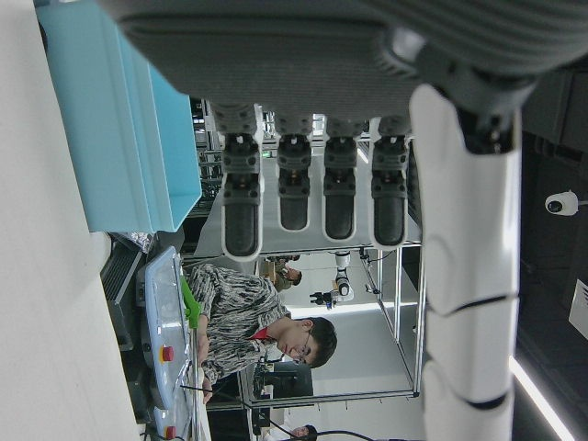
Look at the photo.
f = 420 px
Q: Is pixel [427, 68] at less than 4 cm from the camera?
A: No
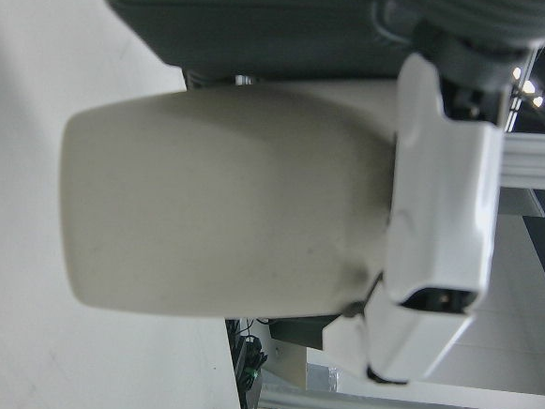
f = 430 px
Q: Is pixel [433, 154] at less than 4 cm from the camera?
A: No
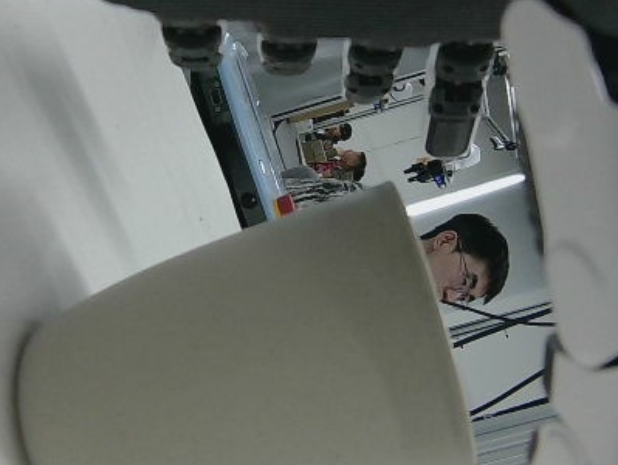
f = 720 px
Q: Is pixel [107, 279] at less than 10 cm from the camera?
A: No
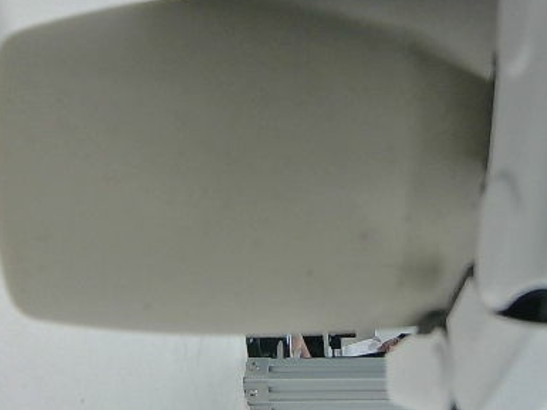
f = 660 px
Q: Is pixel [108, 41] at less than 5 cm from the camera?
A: No
